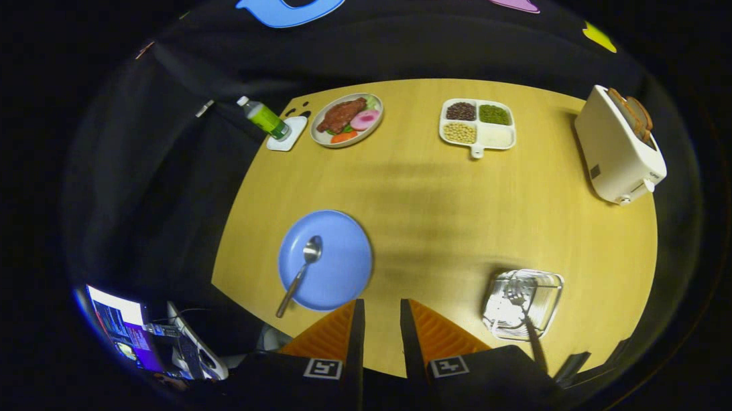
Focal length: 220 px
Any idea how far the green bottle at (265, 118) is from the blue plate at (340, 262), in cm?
49.2 centimetres
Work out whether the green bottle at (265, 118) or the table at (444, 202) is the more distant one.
the green bottle
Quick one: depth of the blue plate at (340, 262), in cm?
38.7 centimetres
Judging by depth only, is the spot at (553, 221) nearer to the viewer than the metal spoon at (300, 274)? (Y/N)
Y
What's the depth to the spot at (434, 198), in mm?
377 millimetres
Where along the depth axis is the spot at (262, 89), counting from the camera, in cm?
73.9 centimetres
